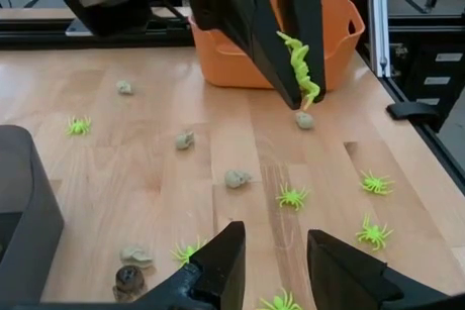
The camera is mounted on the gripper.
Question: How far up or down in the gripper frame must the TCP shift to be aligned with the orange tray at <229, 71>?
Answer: Up 2.0 inches

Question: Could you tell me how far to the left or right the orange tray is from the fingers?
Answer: Left 1.2 inches

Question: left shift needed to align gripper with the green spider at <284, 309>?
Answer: Nope

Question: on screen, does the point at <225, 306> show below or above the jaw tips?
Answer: Below

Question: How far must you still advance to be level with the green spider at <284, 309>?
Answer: Around 3.3 inches

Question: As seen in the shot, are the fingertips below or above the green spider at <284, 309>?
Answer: Above

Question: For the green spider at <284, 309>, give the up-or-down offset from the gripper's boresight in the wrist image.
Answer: Down 3.9 inches

